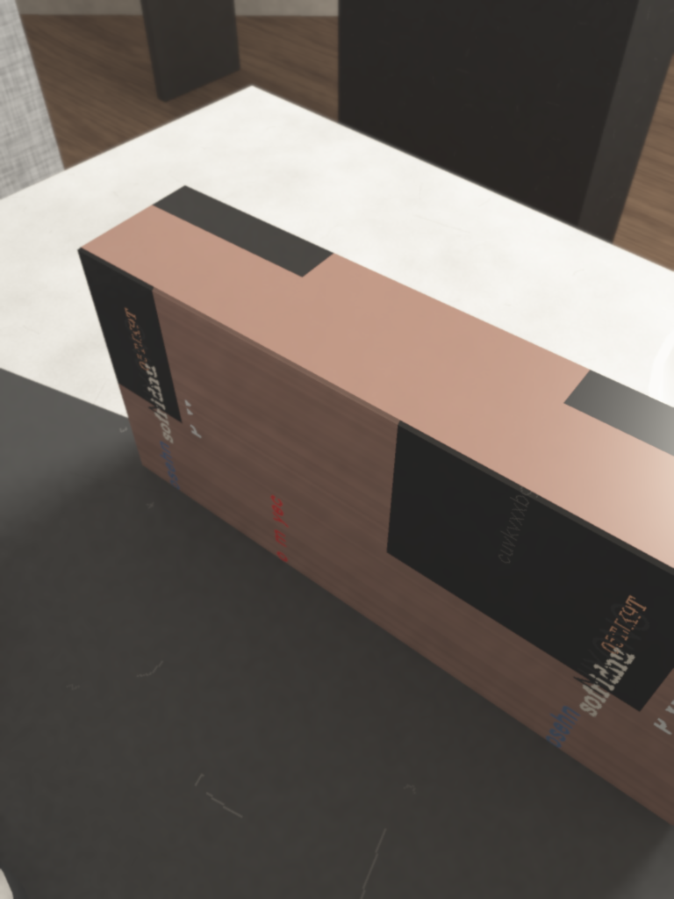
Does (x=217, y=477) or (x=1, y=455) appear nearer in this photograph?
(x=217, y=477)

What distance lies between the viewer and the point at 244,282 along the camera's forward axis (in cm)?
18.3

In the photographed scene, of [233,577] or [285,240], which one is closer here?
[285,240]

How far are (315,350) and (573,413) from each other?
0.056 metres

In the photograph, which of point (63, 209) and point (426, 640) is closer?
point (426, 640)

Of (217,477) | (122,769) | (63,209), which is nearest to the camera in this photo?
(122,769)

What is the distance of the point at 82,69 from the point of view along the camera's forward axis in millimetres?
2263

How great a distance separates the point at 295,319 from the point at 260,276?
0.018m

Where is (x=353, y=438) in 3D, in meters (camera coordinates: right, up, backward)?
(0.004, 0.002, -0.168)

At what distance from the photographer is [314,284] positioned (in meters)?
0.183

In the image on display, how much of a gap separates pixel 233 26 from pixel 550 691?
2367 mm

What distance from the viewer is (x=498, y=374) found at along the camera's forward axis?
0.163m

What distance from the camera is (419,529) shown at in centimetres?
17.4

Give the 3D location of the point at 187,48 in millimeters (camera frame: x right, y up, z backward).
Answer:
(-409, 1094, -2084)

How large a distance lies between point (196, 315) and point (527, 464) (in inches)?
3.26

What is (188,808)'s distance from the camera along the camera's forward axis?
0.188 m

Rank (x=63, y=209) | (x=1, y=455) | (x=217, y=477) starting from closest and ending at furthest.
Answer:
(x=217, y=477) → (x=1, y=455) → (x=63, y=209)

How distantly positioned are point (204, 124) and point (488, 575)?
0.340 m

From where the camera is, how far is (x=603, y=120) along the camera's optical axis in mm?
1144

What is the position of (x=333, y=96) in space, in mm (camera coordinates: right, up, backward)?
(-9, 996, -2151)

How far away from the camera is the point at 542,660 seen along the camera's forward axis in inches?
6.90

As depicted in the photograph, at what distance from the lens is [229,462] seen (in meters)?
0.214

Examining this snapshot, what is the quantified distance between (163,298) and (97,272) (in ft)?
0.082
